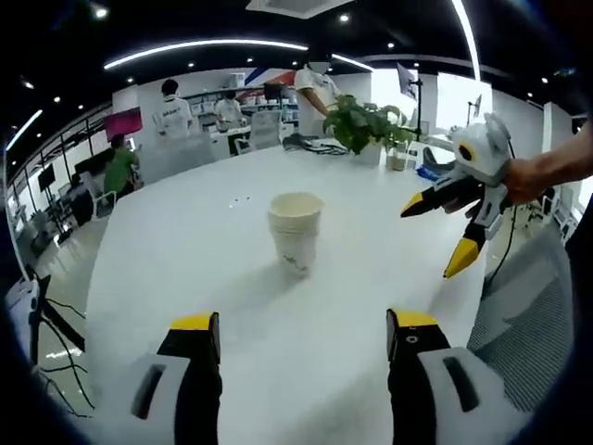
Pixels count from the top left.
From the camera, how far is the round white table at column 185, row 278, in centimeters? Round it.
29 cm
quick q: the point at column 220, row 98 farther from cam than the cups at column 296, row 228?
yes
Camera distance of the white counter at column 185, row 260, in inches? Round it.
13 in
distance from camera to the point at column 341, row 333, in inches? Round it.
8 in
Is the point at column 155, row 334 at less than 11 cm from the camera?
no
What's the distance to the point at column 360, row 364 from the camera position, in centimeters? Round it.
17 cm
